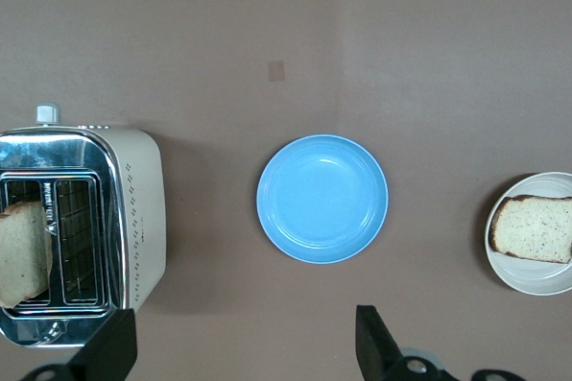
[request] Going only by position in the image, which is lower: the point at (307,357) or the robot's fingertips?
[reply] The point at (307,357)
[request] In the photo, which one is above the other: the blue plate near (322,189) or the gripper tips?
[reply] The blue plate near (322,189)
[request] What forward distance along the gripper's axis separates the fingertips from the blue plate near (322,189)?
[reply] 0.412 m
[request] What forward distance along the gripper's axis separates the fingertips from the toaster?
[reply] 0.231 m
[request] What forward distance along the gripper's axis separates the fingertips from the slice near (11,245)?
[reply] 0.211 m
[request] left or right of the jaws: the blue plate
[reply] Right
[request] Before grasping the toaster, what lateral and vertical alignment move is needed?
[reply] 0.177 m to the left, 0.041 m up
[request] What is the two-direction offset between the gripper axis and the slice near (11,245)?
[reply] 0.256 m to the left, 0.028 m down
